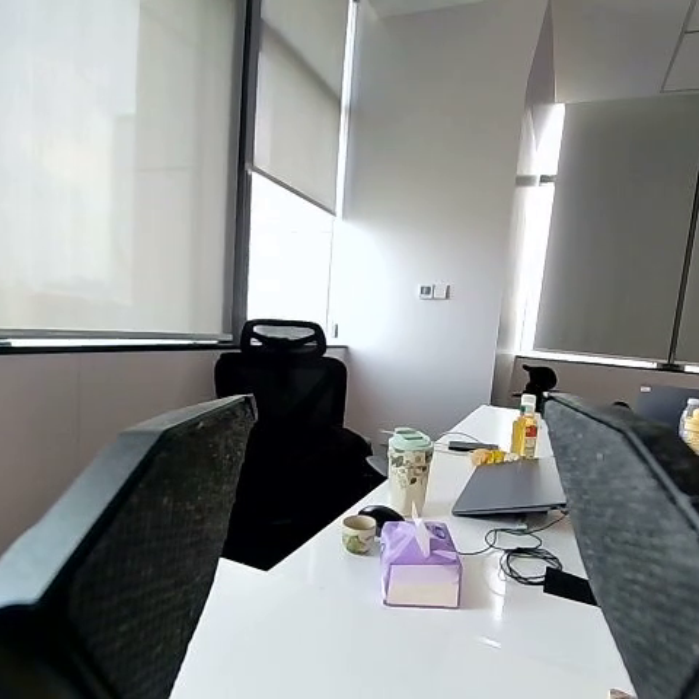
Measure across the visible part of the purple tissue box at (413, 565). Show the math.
True span ≈ 9.9 cm
Opposite edges: (382, 565), (460, 565)
Span in the image = 460 - 382 = 78 px
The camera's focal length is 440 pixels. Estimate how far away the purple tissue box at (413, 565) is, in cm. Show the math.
Distance from the camera = focal length × true span / span in the image = 440 × 9.9 / 78 = 55.8 cm
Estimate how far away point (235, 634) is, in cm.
48.0
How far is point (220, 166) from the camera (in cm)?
173.9
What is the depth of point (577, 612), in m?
0.58
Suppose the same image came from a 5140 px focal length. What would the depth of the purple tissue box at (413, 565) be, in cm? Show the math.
Distance from the camera = focal length × true span / span in the image = 5140 × 9.9 / 78 = 652.4 cm
